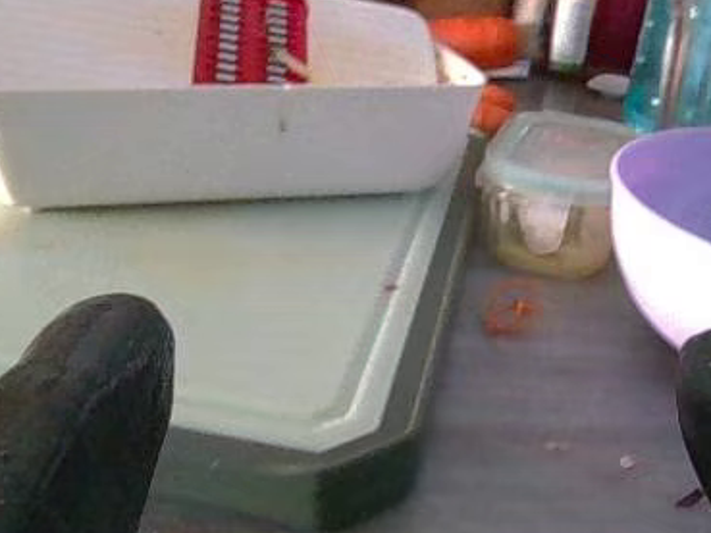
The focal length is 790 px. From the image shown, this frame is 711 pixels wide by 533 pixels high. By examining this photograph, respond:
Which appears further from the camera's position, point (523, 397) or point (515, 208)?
point (515, 208)

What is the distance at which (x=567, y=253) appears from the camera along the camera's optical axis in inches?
11.88

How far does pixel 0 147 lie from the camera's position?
0.926 feet

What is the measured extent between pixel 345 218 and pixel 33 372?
0.230 meters

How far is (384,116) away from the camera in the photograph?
301 mm

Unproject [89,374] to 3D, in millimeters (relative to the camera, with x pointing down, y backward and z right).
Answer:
(11, -77, -26)

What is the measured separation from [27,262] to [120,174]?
0.159 ft

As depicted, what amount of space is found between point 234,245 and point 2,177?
0.296 feet

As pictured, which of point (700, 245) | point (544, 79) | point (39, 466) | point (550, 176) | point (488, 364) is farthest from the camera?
point (544, 79)

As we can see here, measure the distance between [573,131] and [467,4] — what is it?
305 mm

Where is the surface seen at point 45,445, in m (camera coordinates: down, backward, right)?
(0.015, -0.066, -0.026)

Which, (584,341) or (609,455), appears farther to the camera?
(584,341)

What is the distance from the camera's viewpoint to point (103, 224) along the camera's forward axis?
0.959 feet

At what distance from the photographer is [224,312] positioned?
240 millimetres

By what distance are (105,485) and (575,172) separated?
10.24 inches

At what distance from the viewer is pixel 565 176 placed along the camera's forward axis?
0.299 metres

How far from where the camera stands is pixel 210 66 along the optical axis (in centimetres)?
31.9

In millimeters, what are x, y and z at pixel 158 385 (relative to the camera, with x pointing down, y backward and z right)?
(14, -93, -23)

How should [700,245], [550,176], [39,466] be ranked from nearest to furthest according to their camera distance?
1. [39,466]
2. [700,245]
3. [550,176]

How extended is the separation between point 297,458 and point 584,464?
81mm

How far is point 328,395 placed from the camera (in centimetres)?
20.3

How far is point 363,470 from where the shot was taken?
0.185 metres
